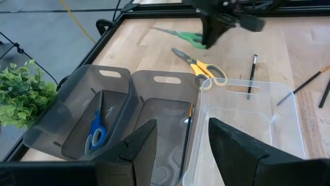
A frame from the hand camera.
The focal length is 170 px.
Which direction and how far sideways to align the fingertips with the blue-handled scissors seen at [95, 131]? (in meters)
0.147 meters to the left
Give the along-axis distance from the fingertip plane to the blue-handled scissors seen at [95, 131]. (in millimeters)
180 millimeters
